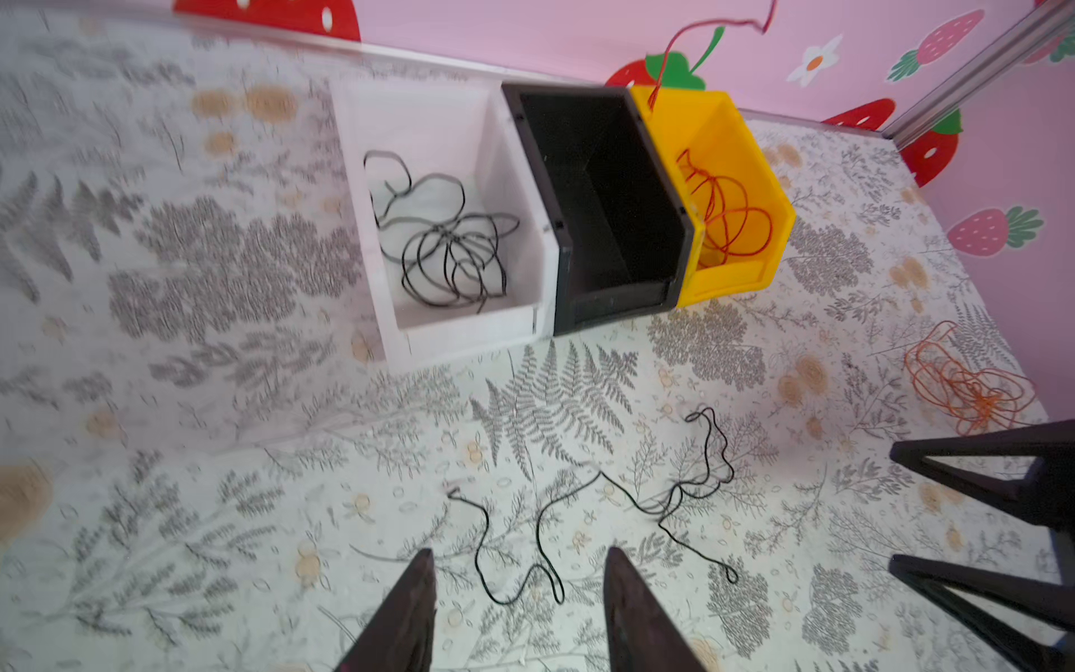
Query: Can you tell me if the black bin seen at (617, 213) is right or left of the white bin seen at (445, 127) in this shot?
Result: right
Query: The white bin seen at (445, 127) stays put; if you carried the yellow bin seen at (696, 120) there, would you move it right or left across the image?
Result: left
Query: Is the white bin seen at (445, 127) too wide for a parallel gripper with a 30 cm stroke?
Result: no
